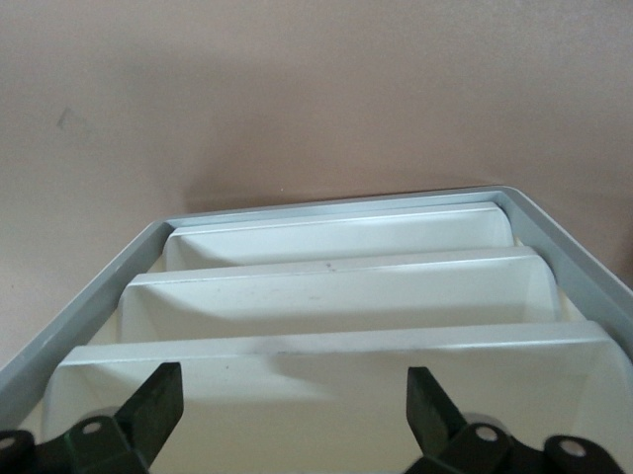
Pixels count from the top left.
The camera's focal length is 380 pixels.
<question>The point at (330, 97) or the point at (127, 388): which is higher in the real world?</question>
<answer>the point at (127, 388)</answer>
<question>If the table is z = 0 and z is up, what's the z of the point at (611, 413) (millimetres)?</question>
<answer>167 mm</answer>
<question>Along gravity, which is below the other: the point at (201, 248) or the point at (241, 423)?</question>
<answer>the point at (201, 248)</answer>
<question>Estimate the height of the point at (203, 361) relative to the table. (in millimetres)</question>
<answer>163 mm</answer>
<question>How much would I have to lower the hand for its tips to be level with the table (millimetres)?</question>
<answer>172 mm</answer>
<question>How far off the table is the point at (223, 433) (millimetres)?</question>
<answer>166 mm</answer>
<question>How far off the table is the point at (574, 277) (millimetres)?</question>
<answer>112 mm</answer>
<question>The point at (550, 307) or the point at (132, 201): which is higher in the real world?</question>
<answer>the point at (550, 307)</answer>
